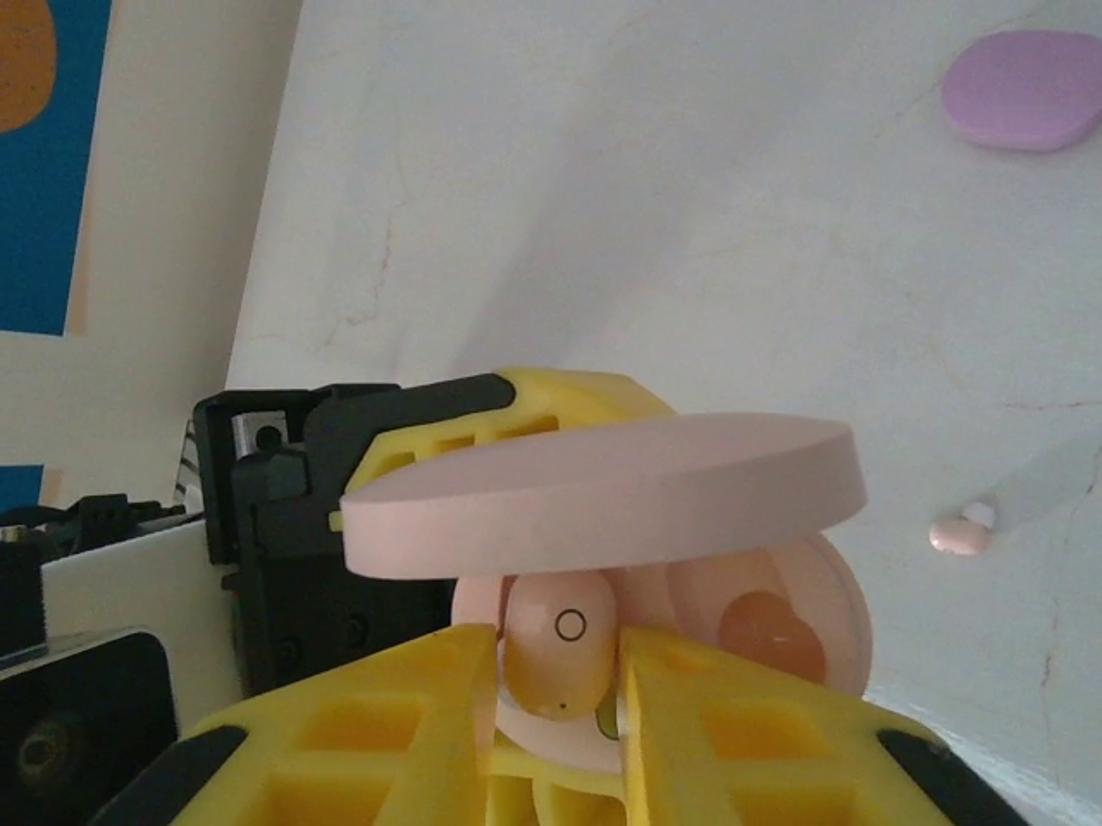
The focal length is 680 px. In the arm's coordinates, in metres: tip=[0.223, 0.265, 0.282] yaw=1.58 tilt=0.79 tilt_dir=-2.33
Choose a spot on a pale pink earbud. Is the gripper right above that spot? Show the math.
Pale pink earbud: at (560, 646)
Spot straight below the gripper: (557, 654)
Gap right in the picture: about 0.004 m
Gap up in the picture: about 0.003 m
Picture right, in the arm's axes = (cos(yaw), sin(yaw)) = (cos(1.58), sin(1.58)) = (-0.009, 1.000)
Picture up, in the arm's axes = (-sin(yaw), cos(yaw)) = (-1.000, -0.009)
Move = gap right * picture right + gap up * picture up = 0.004 * (-0.009, 1.000) + 0.003 * (-1.000, -0.009) = (-0.003, 0.004) m
Goal = tip + move = (0.223, 0.265) + (-0.003, 0.004) = (0.220, 0.269) m
Distance to move = sqrt((-0.003)^2 + 0.004^2) = 0.005 m
Lined up (within 0.02 m)? 0.005 < 0.02, so yes
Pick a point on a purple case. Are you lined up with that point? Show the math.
Purple case: at (1023, 90)
Spot straight below the gripper: (557, 654)
Gap right in the picture: about 0.053 m
Gap up in the picture: about 0.173 m
Picture right, in the arm's axes = (cos(yaw), sin(yaw)) = (cos(1.58), sin(1.58)) = (-0.009, 1.000)
Picture up, in the arm's axes = (-sin(yaw), cos(yaw)) = (-1.000, -0.009)
Move = gap right * picture right + gap up * picture up = 0.053 * (-0.009, 1.000) + 0.173 * (-1.000, -0.009) = (-0.173, 0.051) m
Goal = tip + move = (0.223, 0.265) + (-0.173, 0.051) = (0.050, 0.316) m
Distance to move = sqrt((-0.173)^2 + 0.051^2) = 0.180 m
Lined up (within 0.02 m)? 0.180 >= 0.02, so no
